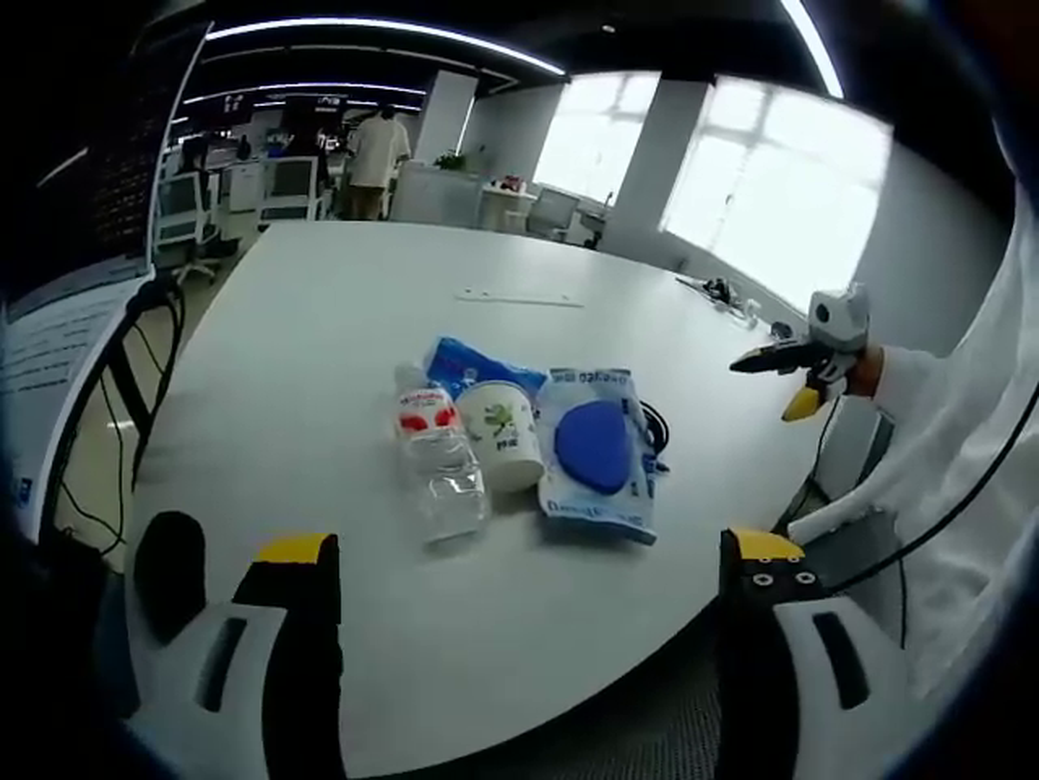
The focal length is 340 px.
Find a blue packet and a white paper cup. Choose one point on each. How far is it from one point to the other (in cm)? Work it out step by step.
Blue packet: pixel (456, 366), depth ≈ 38.4 cm
White paper cup: pixel (495, 410), depth ≈ 28.3 cm
Difference in the image plane ≈ 6.9 cm
Depth difference = 38.4 - 28.3 = 10.1 cm
Straight-line distance = √(difference in the image plane² + depth difference²) = √(6.9² + 10.1²) = 12.2 cm
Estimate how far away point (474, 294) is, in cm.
62.0
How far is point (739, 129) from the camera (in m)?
1.840
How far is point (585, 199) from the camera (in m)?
3.440
